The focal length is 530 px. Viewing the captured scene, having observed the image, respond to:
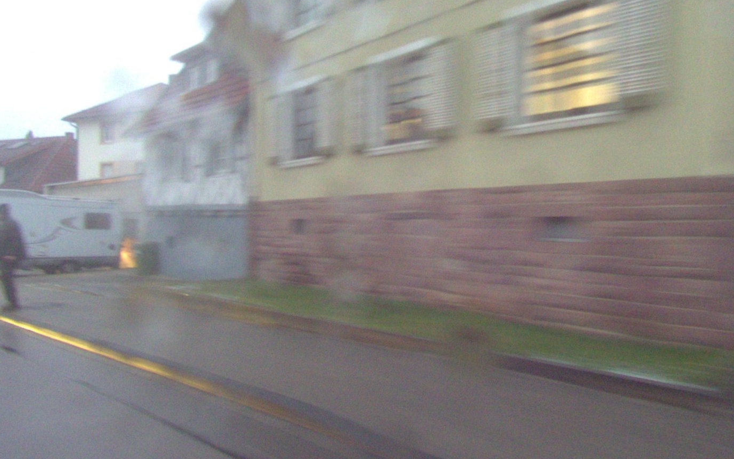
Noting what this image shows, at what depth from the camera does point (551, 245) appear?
22.8 feet

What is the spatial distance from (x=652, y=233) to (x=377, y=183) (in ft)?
15.6

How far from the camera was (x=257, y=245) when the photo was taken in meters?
12.7

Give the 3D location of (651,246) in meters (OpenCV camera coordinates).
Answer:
(3.25, 0.19, 5.99)

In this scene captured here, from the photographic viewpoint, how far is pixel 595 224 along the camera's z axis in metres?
6.51

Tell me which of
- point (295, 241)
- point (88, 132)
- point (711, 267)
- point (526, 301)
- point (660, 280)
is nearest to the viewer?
point (711, 267)

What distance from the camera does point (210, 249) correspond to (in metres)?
14.9

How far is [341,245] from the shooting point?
8679mm

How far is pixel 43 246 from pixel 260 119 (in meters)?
11.6

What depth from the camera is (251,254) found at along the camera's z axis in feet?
41.7

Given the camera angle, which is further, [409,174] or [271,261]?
[271,261]

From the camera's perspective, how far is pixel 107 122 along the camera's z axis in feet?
127

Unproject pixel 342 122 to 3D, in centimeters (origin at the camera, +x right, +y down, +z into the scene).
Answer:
(-47, -202, 1029)

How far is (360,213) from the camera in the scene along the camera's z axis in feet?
32.1

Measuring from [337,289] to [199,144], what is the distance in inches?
321

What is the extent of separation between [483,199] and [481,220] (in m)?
0.30

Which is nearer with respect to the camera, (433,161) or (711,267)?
(711,267)

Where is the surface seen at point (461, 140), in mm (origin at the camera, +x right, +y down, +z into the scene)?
(1453, -1330, 8112)

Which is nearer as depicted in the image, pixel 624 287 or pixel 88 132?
pixel 624 287

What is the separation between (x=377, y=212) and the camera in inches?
374

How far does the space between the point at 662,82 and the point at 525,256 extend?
104 inches

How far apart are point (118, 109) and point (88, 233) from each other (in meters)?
21.8

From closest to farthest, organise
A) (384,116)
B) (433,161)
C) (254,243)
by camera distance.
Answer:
(433,161) → (384,116) → (254,243)
